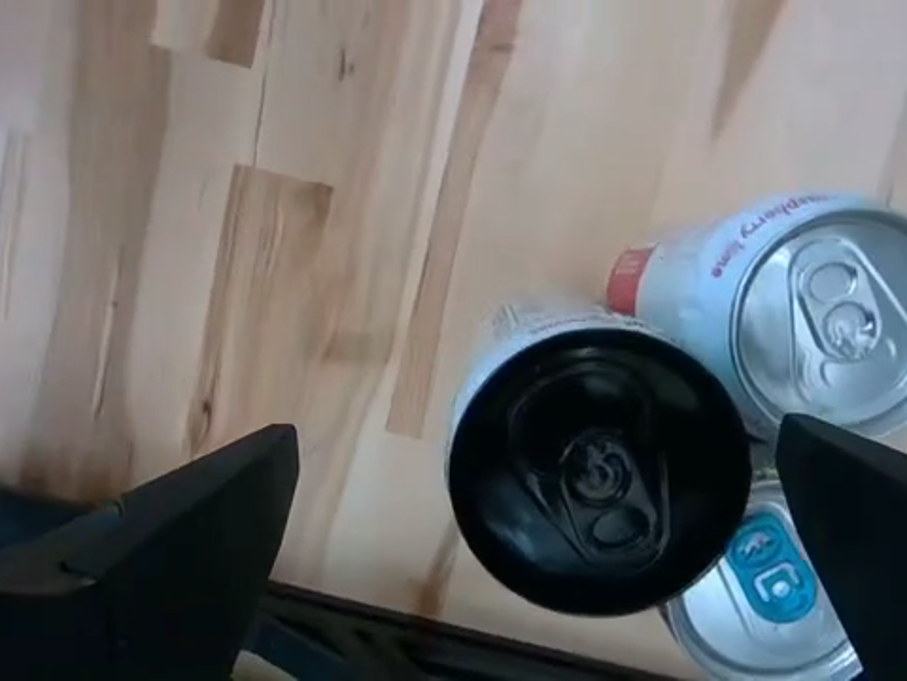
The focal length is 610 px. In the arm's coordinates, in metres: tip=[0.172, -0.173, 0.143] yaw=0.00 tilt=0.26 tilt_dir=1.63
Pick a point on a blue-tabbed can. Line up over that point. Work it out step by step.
Blue-tabbed can: at (766, 591)
Where the gripper would land: (526, 448)
Error right in the picture ≈ 0.055 m
Error up in the picture ≈ -0.038 m
Picture right, in the arm's axes = (cos(yaw), sin(yaw)) = (cos(0.00), sin(0.00)) = (1.000, 0.000)
Picture up, in the arm's axes = (-sin(yaw), cos(yaw)) = (0.000, 1.000)
Move = error right × picture right + error up × picture up = 0.055 × (1.000, 0.000) + (-0.038) × (0.000, 1.000) = (0.055, -0.038) m
Target = tip + move = (0.172, -0.173) + (0.055, -0.038) = (0.227, -0.211) m
Distance to move = √(0.055² + (-0.038)²) = 0.067 m
Already lined up (within 0.02 m)? 0.067 ≥ 0.02, so no
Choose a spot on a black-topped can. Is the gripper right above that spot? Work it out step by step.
Black-topped can: at (596, 464)
Where the gripper would land: (526, 448)
Error right in the picture ≈ 0.012 m
Error up in the picture ≈ -0.003 m
Picture right, in the arm's axes = (cos(yaw), sin(yaw)) = (cos(0.00), sin(0.00)) = (1.000, 0.000)
Picture up, in the arm's axes = (-sin(yaw), cos(yaw)) = (0.000, 1.000)
Move = error right × picture right + error up × picture up = 0.012 × (1.000, 0.000) + (-0.003) × (0.000, 1.000) = (0.012, -0.003) m
Target = tip + move = (0.172, -0.173) + (0.012, -0.003) = (0.184, -0.176) m
Distance to move = √(0.012² + (-0.003)²) = 0.012 m
Lined up (within 0.02 m)? 0.012 < 0.02, so yes
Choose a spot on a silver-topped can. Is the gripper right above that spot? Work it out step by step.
Silver-topped can: at (807, 311)
Where the gripper would land: (526, 448)
Error right in the picture ≈ 0.066 m
Error up in the picture ≈ 0.024 m
Picture right, in the arm's axes = (cos(yaw), sin(yaw)) = (cos(0.00), sin(0.00)) = (1.000, 0.000)
Picture up, in the arm's axes = (-sin(yaw), cos(yaw)) = (0.000, 1.000)
Move = error right × picture right + error up × picture up = 0.066 × (1.000, 0.000) + 0.024 × (0.000, 1.000) = (0.066, 0.024) m
Target = tip + move = (0.172, -0.173) + (0.066, 0.024) = (0.238, -0.149) m
Distance to move = √(0.066² + 0.024²) = 0.070 m
Lined up (within 0.02 m)? 0.070 ≥ 0.02, so no
